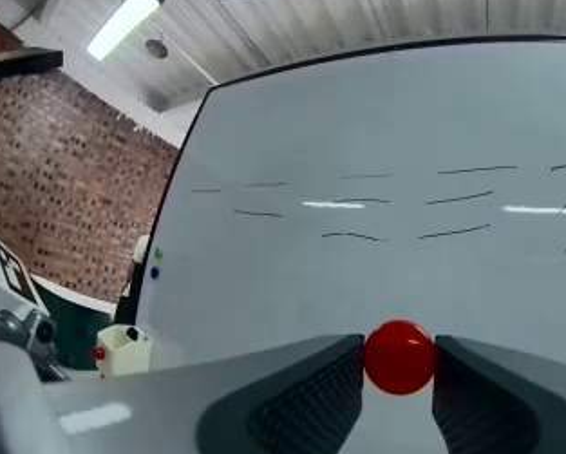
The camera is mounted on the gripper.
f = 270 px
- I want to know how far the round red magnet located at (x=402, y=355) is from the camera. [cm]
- Depth: 9.2cm.
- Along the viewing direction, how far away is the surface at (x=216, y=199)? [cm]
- That's 68.4cm.
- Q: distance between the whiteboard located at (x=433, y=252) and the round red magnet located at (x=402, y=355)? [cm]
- Best guess: 31.0cm.
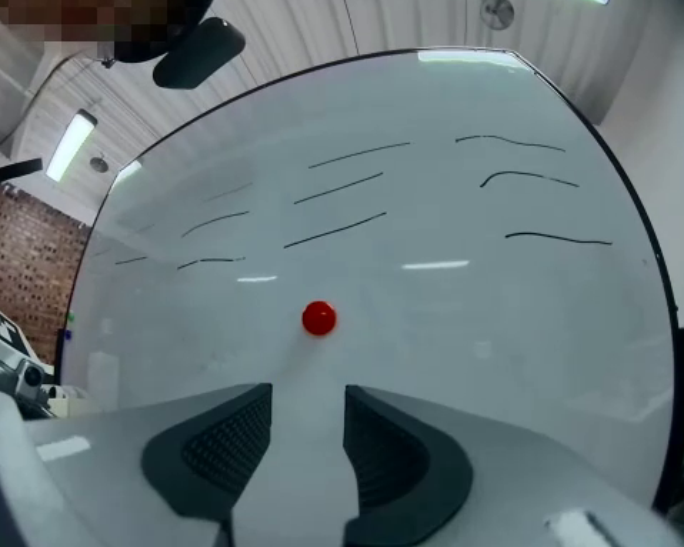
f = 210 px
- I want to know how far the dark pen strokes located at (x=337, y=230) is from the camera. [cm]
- Depth: 19.6cm.
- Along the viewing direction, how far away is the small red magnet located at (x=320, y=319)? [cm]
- That's 16.8cm.
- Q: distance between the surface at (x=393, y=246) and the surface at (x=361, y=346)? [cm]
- Best guess: 8.4cm.
